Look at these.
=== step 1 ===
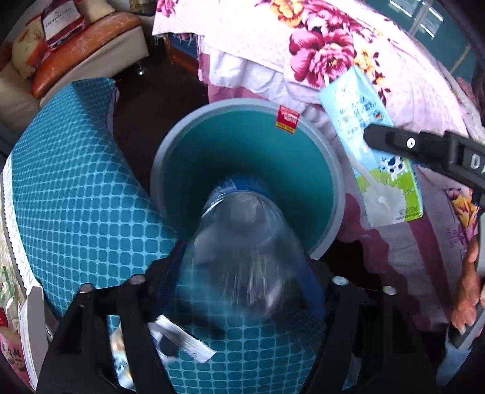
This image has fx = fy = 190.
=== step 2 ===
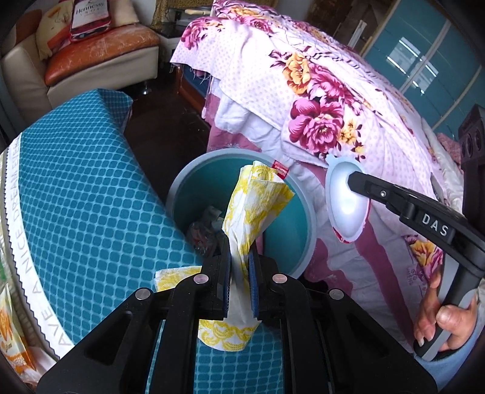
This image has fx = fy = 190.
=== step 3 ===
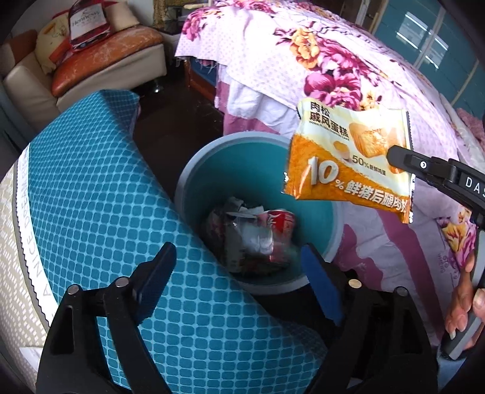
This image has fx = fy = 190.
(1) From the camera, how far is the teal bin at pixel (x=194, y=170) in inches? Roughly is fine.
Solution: 10 inches
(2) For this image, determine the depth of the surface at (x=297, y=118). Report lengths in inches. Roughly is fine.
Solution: 14 inches
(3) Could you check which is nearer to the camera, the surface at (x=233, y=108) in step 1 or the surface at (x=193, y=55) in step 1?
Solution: the surface at (x=233, y=108) in step 1
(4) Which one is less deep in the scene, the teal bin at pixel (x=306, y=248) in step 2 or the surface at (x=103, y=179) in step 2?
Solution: the surface at (x=103, y=179) in step 2
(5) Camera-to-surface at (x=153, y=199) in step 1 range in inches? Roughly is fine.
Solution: 7 inches
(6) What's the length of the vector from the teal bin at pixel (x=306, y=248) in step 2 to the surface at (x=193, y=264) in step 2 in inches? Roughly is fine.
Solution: 7 inches
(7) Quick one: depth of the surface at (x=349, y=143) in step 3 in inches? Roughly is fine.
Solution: 5 inches
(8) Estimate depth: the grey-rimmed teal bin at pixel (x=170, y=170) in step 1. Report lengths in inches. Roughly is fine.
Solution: 8 inches
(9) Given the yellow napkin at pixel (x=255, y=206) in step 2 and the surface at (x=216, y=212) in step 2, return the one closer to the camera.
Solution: the yellow napkin at pixel (x=255, y=206) in step 2
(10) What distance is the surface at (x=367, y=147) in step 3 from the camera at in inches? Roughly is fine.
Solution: 5 inches
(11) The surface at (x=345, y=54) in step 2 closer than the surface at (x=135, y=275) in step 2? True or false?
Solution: false
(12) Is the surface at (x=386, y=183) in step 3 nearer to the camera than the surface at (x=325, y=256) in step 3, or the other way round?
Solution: the surface at (x=386, y=183) in step 3
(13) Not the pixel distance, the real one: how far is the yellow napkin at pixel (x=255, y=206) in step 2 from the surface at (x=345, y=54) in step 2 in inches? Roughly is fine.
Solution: 44 inches
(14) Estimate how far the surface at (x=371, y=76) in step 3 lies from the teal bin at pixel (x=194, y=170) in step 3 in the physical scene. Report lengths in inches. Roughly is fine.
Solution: 14 inches
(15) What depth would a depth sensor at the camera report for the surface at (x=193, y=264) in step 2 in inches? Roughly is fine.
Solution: 6 inches
